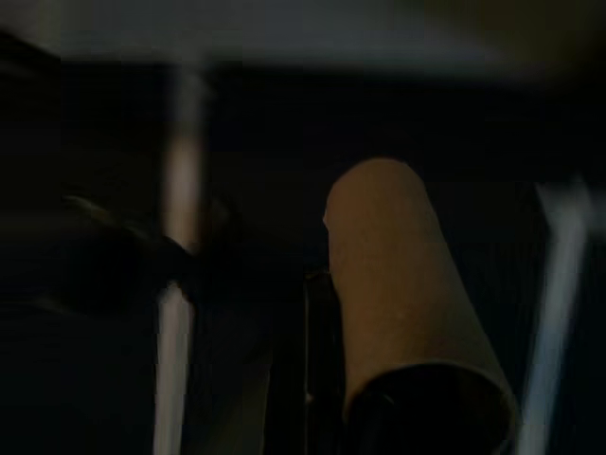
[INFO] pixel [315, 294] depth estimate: 8cm
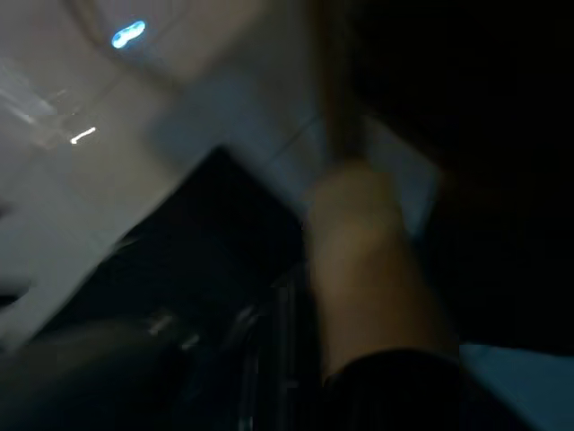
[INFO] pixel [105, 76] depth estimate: 89cm
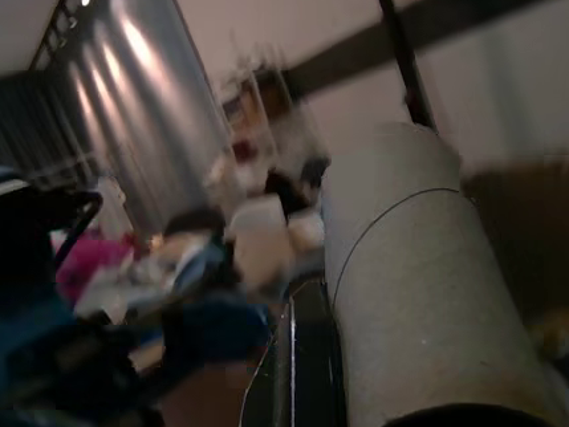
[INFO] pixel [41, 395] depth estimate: 20cm
